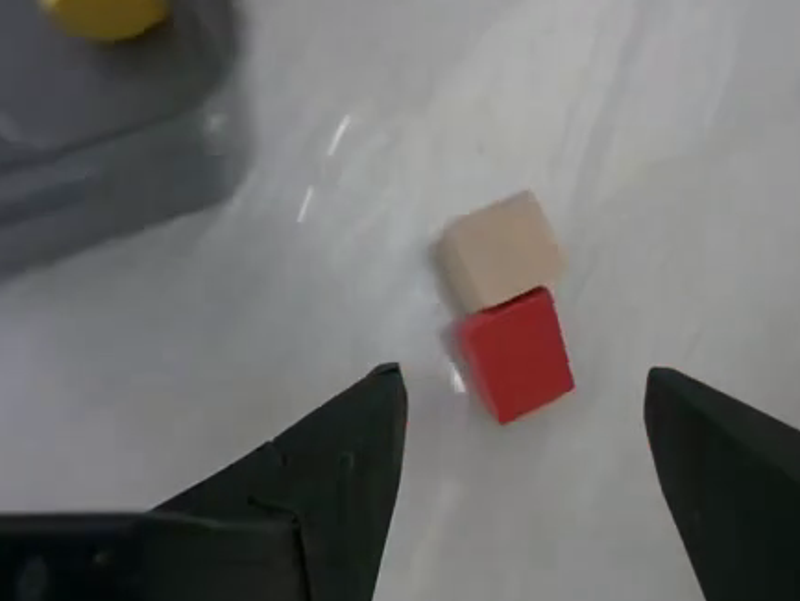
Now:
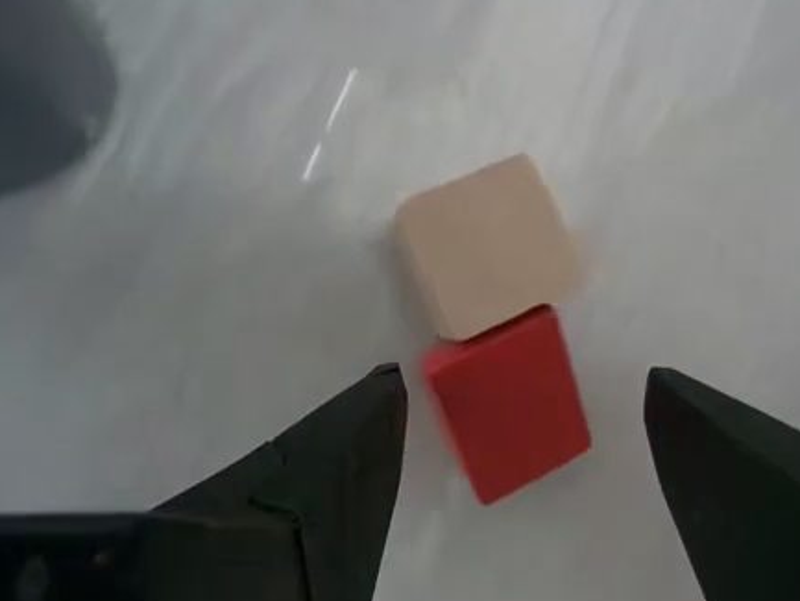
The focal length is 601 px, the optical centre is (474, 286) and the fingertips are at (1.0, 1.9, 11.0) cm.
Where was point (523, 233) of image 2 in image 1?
[528, 241]
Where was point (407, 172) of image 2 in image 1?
[445, 204]
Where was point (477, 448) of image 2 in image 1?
[497, 383]
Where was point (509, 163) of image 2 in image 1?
[517, 197]
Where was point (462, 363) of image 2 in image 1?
[484, 326]
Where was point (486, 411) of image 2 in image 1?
[502, 356]
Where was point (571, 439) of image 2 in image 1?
[560, 381]
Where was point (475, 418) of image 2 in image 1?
[495, 361]
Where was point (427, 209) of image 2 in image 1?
[467, 226]
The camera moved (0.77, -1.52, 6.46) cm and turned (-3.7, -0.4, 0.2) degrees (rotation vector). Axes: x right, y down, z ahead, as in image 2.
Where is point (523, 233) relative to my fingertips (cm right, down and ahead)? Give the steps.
Match in image 1: (528, 241)
Lens distortion: small
Corrected for the turn = (528, 241) rotated by (3.7, 0.4, -0.2) degrees = (532, 201)
Parallax in y = 201 - 233 = -32 px
Pixels from centre = 201 - 286 = -85 px
Depth = (focal length * move down - pixels from centre * move ahead) / parallax = (601 * (-1.52) - (-85) * 6.46) / (-32) = (-913.52 - (-549.1)) / (-32) = -364.42 / (-32) = 11.4 cm
Right of the camera = (x - centre x) * depth / focal length = (523 - 474) * 11.4 / 601 = 0.9 cm
Down from the camera = (y - centre y) * depth / focal length = (233 - 286) * 11.4 / 601 = -1.0 cm
From the fingertips = (right, down, depth) - fingertips = (0.9, -1.0, 11.4) - (1.0, 1.9, 11.0) = (-0.1, -2.9, 0.4) cm
Would the fingertips close on that exact spot? no
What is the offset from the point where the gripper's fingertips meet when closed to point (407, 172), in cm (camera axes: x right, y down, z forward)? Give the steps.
Match in image 1: (445, 204)
Lens distortion: small
Corrected for the turn = (445, 204) rotated by (3.7, 0.4, -0.2) degrees = (449, 164)
Parallax in x = 449 - 407 = 42 px
Pixels from centre = 449 - 474 = -25 px
Depth = (focal length * move right - pixels from centre * move ahead) / parallax = (601 * 0.77 - (-25) * 6.46) / 42 = (462.77 - (-161.5)) / 42 = 624.27 / 42 = 14.9 cm
Right of the camera = (x - centre x) * depth / focal length = (407 - 474) * 14.9 / 601 = -1.7 cm
Down from the camera = (y - centre y) * depth / focal length = (172 - 286) * 14.9 / 601 = -2.8 cm
From the fingertips = (right, down, depth) - fingertips = (-1.7, -2.8, 14.9) - (1.0, 1.9, 11.0) = (-2.7, -4.7, 3.9) cm
Would the fingertips close on that exact spot? no
